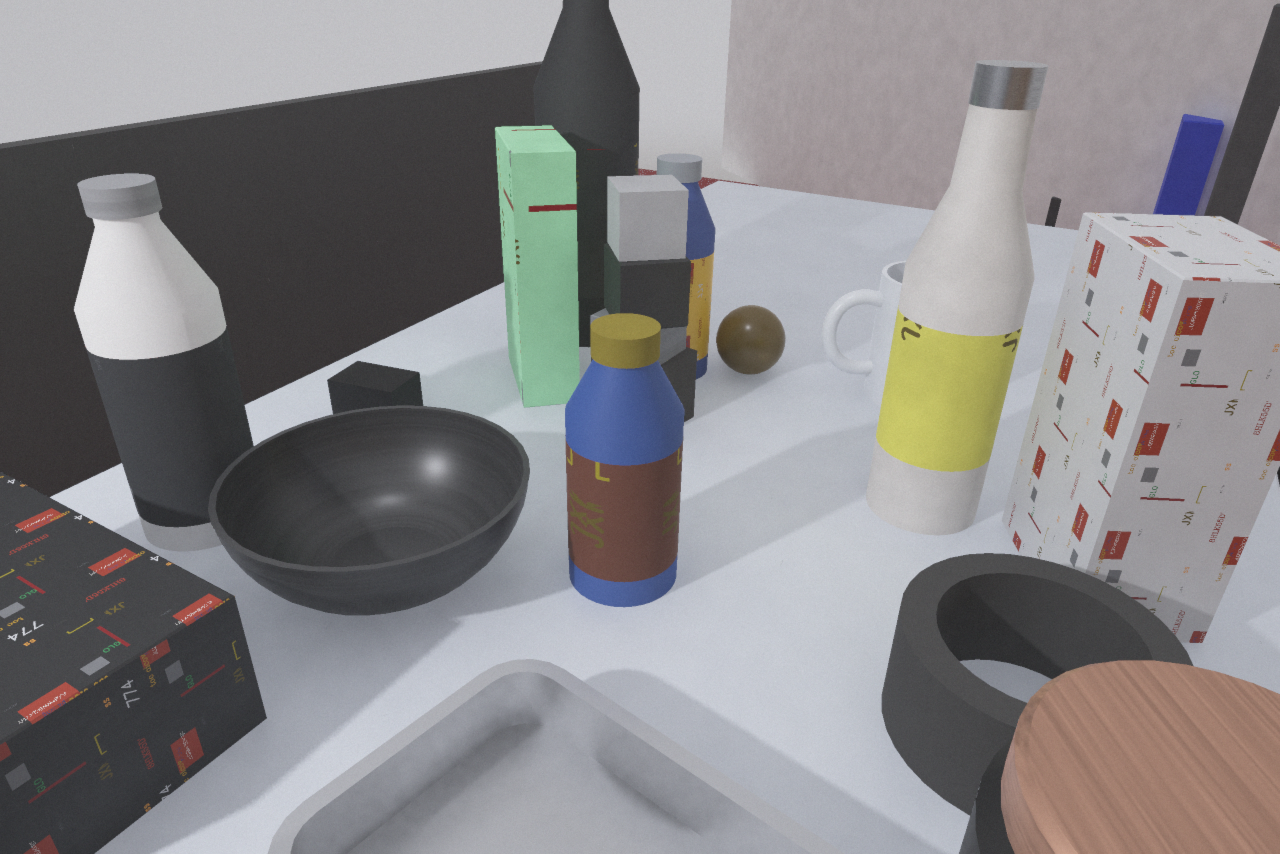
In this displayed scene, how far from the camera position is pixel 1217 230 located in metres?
0.369

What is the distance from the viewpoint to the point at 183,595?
0.312 metres

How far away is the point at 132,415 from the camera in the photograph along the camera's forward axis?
401 millimetres

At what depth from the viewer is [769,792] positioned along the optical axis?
0.319 meters

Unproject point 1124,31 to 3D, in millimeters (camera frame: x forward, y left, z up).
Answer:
(2578, -1445, 1180)

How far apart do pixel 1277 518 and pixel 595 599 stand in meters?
0.386

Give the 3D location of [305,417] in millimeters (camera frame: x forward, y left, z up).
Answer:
(566, 219, 6)

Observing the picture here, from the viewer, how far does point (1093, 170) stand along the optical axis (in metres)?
2.754

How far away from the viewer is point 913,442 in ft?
1.454

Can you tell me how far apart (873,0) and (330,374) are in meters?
3.672

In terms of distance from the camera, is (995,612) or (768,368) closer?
(995,612)

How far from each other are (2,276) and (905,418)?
68.2 centimetres

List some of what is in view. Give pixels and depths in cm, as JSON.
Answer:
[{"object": "bowl", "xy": [372, 507], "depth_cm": 46.1}, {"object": "box", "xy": [1155, 412], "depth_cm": 33.8}]

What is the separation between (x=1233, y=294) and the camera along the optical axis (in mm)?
314

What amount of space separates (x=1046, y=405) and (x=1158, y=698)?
0.289m

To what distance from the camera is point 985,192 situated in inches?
15.37

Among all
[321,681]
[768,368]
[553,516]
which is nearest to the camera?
[321,681]

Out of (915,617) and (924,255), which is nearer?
(915,617)
